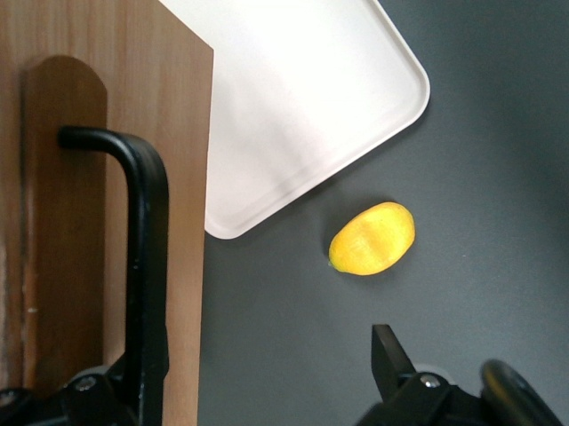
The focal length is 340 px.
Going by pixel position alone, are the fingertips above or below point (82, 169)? The fingertips appear below point (82, 169) in the frame.
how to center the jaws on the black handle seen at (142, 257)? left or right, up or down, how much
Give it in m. I'd say 0.032 meters to the left and 0.048 meters up.
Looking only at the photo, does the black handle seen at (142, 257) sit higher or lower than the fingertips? In the photo, the black handle seen at (142, 257) appears higher than the fingertips.
